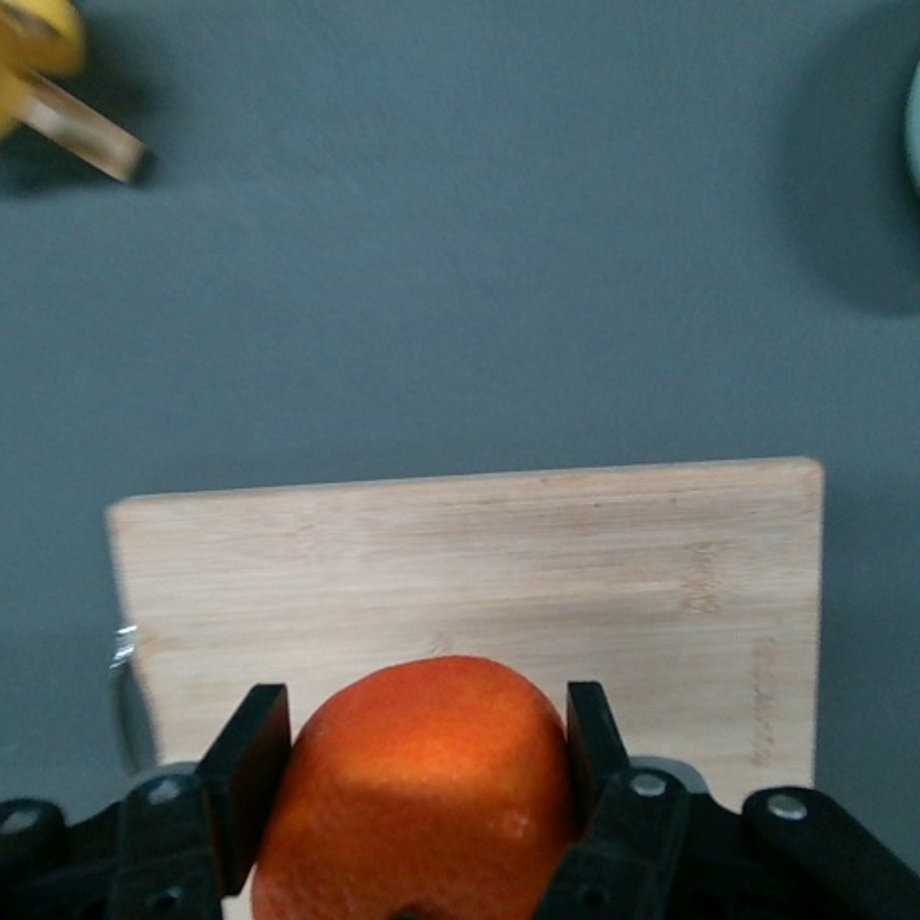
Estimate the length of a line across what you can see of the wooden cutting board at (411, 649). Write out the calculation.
Real size ≈ 33.0 cm
Opposite edges: (136, 664), (817, 629)
Apparent size = sqrt((817 - 136)^2 + (664 - 629)^2) = 682 px
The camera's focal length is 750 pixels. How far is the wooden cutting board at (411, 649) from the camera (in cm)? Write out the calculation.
Depth = focal length * real size / apparent size = 750 * 33.0 / 682 = 36.3 cm
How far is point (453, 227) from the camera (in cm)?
33.2
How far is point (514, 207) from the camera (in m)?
0.331
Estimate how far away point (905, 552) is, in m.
0.362
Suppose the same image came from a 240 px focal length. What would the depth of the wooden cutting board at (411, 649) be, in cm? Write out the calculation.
Depth = focal length * real size / apparent size = 240 * 33.0 / 682 = 11.6 cm
